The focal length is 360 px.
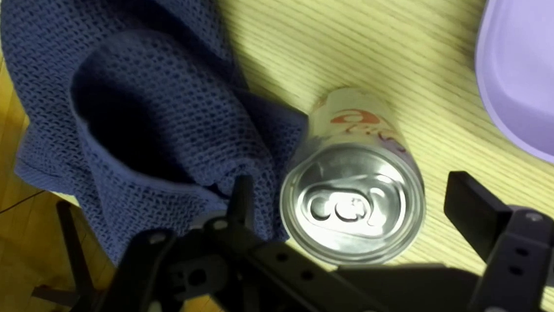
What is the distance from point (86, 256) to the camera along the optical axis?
1.333m

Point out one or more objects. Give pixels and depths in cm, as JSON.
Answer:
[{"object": "purple plate", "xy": [539, 82], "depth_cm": 19.1}, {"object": "cloth", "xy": [177, 102], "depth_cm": 20.4}, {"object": "can", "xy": [353, 204], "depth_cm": 13.7}]

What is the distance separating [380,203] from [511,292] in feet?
0.196

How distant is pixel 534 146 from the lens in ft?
0.600

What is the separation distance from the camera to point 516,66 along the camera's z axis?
19.0 cm

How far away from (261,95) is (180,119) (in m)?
0.054

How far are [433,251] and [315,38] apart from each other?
0.532 ft

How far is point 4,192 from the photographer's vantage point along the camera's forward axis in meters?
1.323

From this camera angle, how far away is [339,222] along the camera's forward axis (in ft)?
0.458

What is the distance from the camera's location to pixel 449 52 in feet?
0.650

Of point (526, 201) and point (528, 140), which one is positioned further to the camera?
point (526, 201)

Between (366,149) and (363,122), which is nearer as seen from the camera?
(366,149)

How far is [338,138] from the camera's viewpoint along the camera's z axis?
14.2cm

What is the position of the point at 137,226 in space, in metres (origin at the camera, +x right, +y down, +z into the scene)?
(-0.083, 0.042, 0.215)

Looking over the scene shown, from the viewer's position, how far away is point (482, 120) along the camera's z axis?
0.207 metres

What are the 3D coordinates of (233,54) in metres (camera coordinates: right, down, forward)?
(-0.026, -0.061, 0.215)

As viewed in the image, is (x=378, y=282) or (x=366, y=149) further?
(x=366, y=149)

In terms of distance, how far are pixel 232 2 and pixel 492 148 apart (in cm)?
17.7
